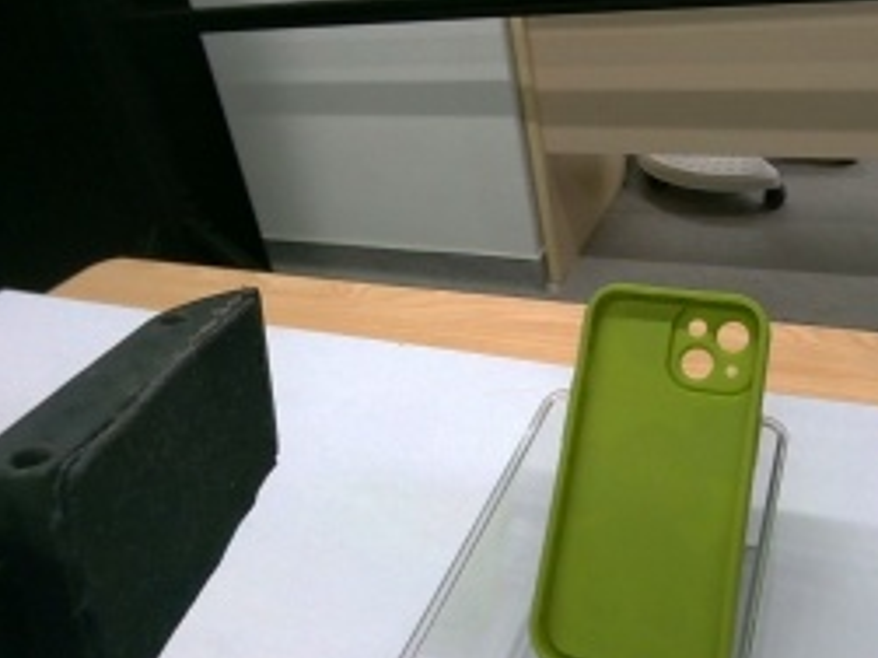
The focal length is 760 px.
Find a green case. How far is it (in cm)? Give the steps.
Position in the image: (648, 523)
Edges: (556, 476), (747, 499)
Size in the image = √((747 − 556)² + (499 − 476)²) = 192 px
Real size ≈ 7.5 cm
Distance = focal length × real size ÷ size in the image = 760 × 7.5 ÷ 192 = 29.7 cm
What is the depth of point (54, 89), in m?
1.425
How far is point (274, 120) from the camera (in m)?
1.766
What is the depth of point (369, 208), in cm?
180.6
